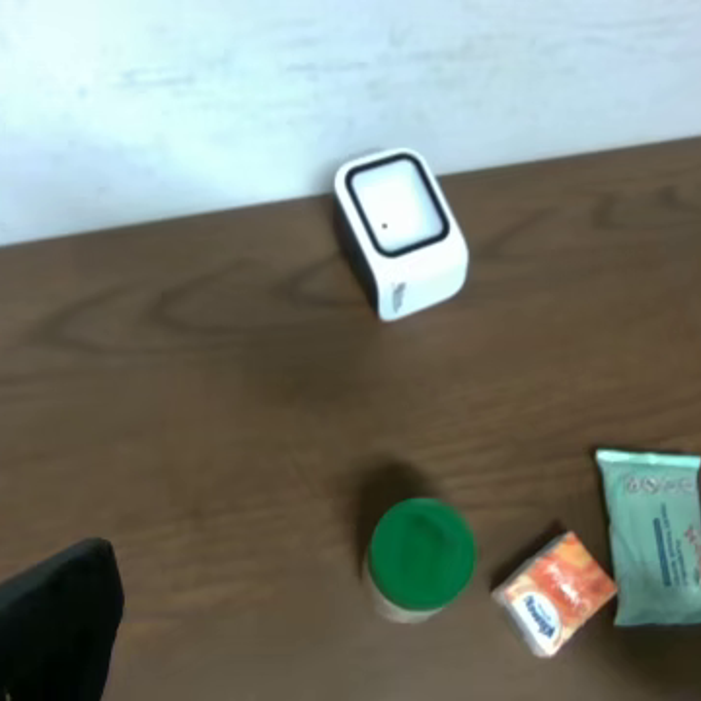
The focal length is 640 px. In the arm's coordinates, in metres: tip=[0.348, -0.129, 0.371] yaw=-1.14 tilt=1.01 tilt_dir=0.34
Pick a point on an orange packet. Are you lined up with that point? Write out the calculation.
Orange packet: pixel (559, 587)
Spot straight below the gripper: (328, 697)
Offset right in the picture ≈ 0.155 m
Offset up in the picture ≈ 0.070 m
Picture right, in the arm's axes = (cos(yaw), sin(yaw)) = (cos(-1.14), sin(-1.14)) = (0.418, -0.909)
Picture up, in the arm's axes = (-sin(yaw), cos(yaw)) = (0.909, 0.418)
Move = offset right × picture right + offset up × picture up = 0.155 × (0.418, -0.909) + 0.070 × (0.909, 0.418) = (0.128, -0.112) m
Goal = tip + move = (0.348, -0.129) + (0.128, -0.112) = (0.476, -0.241) m
Length of the move = √(0.128² + (-0.112)²) = 0.170 m
Lined up (within 0.02 m)? 0.170 ≥ 0.02, so no
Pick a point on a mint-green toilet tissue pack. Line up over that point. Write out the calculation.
Mint-green toilet tissue pack: pixel (664, 573)
Spot straight below the gripper: (328, 697)
Offset right in the picture ≈ 0.236 m
Offset up in the picture ≈ 0.081 m
Picture right, in the arm's axes = (cos(yaw), sin(yaw)) = (cos(-1.14), sin(-1.14)) = (0.418, -0.909)
Picture up, in the arm's axes = (-sin(yaw), cos(yaw)) = (0.909, 0.418)
Move = offset right × picture right + offset up × picture up = 0.236 × (0.418, -0.909) + 0.081 × (0.909, 0.418) = (0.172, -0.181) m
Goal = tip + move = (0.348, -0.129) + (0.172, -0.181) = (0.520, -0.310) m
Length of the move = √(0.172² + (-0.181)²) = 0.250 m
Lined up before the move (within 0.02 m)? 0.250 ≥ 0.02, so no
